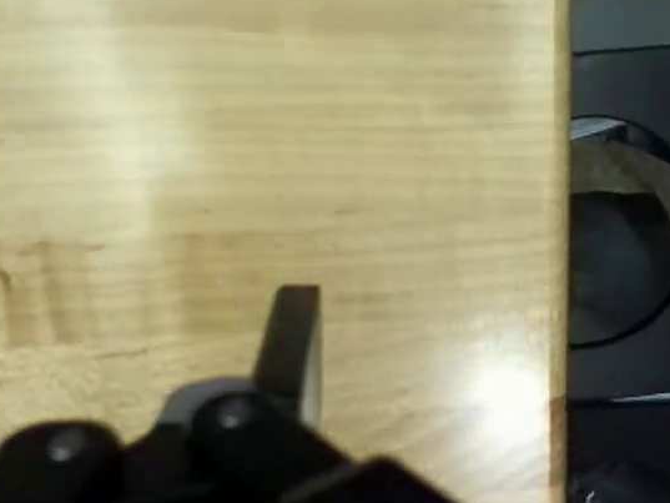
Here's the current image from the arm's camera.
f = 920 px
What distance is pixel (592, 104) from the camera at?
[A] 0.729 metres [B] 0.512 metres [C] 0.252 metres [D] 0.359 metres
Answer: A
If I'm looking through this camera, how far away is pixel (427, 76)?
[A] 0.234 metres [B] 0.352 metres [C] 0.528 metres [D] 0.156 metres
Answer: A
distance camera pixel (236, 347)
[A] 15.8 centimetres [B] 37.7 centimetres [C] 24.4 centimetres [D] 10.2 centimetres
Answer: C
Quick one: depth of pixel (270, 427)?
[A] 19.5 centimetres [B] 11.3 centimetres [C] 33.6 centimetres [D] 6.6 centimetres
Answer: B
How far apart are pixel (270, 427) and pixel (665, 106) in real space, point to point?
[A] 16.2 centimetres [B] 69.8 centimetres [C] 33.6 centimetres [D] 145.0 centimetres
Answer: B
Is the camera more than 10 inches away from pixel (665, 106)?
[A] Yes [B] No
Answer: A
